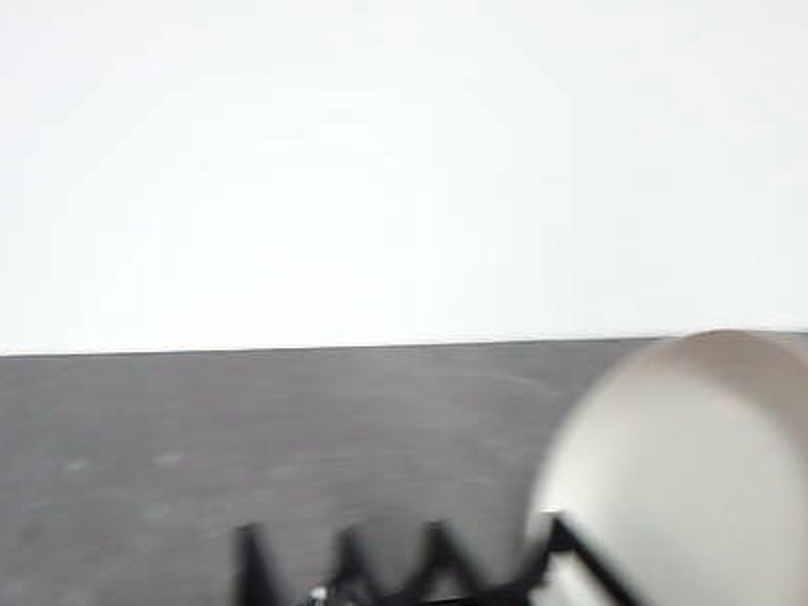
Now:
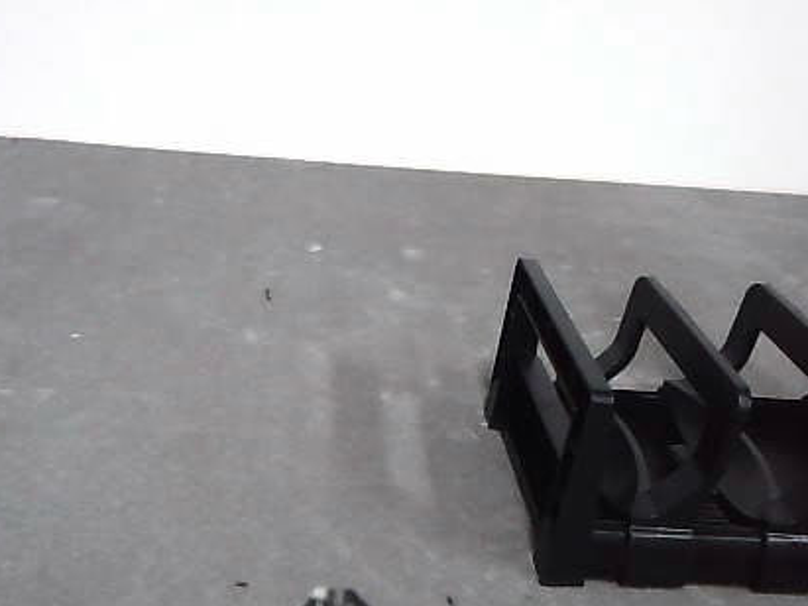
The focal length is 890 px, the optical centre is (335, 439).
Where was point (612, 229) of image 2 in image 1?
[346, 404]
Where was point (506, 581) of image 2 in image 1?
out of view
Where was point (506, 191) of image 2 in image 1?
[253, 370]
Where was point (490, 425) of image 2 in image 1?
out of view
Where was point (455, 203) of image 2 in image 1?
[207, 391]
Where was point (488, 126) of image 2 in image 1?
[231, 309]
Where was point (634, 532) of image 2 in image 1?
out of view
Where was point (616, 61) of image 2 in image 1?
[334, 249]
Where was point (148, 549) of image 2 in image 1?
out of view
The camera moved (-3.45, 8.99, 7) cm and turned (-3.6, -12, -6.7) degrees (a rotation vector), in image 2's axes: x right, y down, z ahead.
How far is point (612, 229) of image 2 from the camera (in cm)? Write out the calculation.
Match in image 1: (346, 404)
Lens distortion: small
Without the rotation = (346, 404) rotated by (3.6, 12, 6.7) degrees = (543, 359)
Disparity in y = 359 - 229 = 130 px
Pixels from centre = 359 - 439 = -80 px
Depth = (focal length * move down - pixels from centre * move ahead) / disparity = (890 * 8.99 - (-80) * 7) / 130 = (8001.1 - (-560)) / 130 = 8561.1 / 130 = 65.9 cm
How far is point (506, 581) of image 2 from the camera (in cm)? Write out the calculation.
Match in image 1: out of view, so can't triangulate
Depth by eye: about 32.1 cm
